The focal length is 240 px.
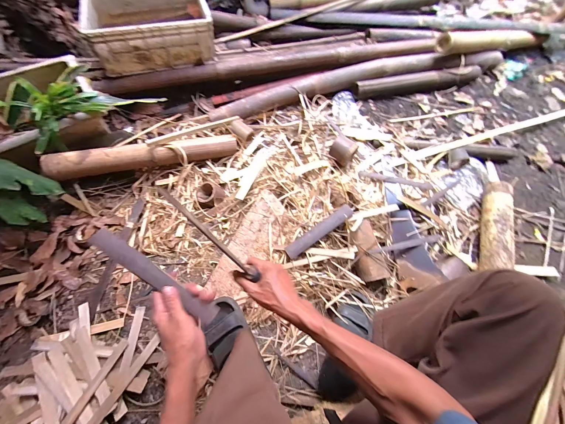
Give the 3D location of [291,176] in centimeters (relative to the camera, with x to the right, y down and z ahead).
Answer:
(3.0, -11.5, 79.7)

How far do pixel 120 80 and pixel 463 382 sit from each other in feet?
4.08

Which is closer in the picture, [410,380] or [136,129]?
[410,380]

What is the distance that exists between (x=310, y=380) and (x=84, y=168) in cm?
87.8

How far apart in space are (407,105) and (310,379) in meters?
1.07

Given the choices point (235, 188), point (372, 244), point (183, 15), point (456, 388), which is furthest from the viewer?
point (183, 15)

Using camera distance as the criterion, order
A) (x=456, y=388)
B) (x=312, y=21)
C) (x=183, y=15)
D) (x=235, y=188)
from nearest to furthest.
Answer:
(x=456, y=388), (x=235, y=188), (x=183, y=15), (x=312, y=21)

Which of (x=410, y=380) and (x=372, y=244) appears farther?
(x=372, y=244)

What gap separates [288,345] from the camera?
0.65 m

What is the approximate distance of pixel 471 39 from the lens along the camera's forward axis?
96.5 cm

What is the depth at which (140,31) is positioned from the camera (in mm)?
797

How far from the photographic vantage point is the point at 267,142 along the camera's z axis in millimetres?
928

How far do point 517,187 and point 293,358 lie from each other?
99.4 cm

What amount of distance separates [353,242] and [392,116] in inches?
24.13

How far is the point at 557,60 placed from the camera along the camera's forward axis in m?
1.16

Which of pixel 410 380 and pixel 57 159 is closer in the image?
pixel 410 380

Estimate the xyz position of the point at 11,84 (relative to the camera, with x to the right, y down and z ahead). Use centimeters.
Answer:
(-78.0, -36.6, 70.3)

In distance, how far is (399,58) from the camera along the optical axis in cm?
101.6

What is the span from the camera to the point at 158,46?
33.68 inches

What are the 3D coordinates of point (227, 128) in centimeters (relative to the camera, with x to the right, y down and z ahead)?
(-20.1, -30.7, 89.6)

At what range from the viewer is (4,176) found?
610 millimetres

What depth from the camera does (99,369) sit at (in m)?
0.59

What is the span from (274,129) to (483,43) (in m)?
0.94
